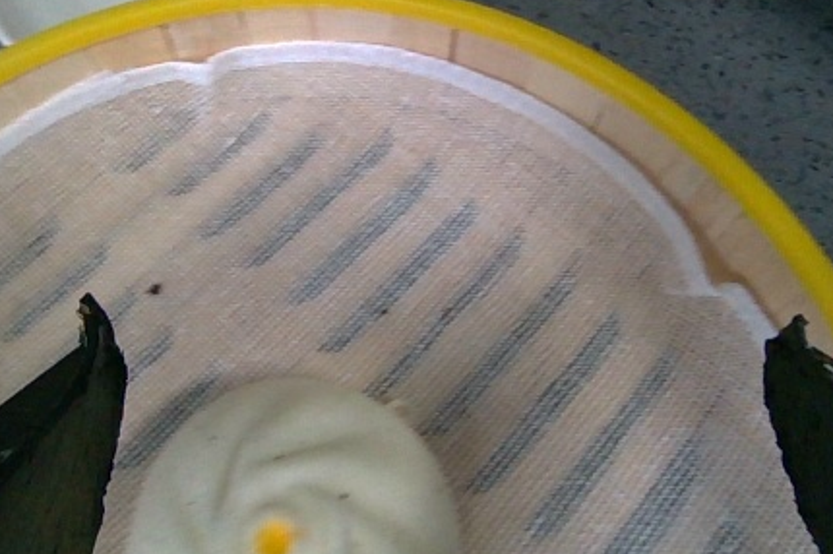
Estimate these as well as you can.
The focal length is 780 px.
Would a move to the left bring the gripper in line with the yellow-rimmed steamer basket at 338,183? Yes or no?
Yes.

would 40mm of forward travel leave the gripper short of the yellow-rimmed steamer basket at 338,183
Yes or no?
Yes.

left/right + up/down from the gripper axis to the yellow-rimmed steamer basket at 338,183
15mm left; 21mm down.

